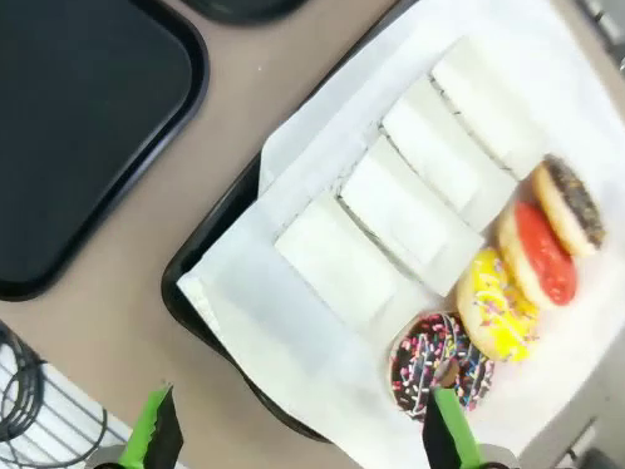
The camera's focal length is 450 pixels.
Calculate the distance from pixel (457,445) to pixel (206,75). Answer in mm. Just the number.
304
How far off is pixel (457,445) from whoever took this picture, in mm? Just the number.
106
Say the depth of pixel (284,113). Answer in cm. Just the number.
34.2
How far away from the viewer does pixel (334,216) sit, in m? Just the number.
0.293
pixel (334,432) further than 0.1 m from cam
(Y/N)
Y
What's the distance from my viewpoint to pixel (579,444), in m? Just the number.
0.410
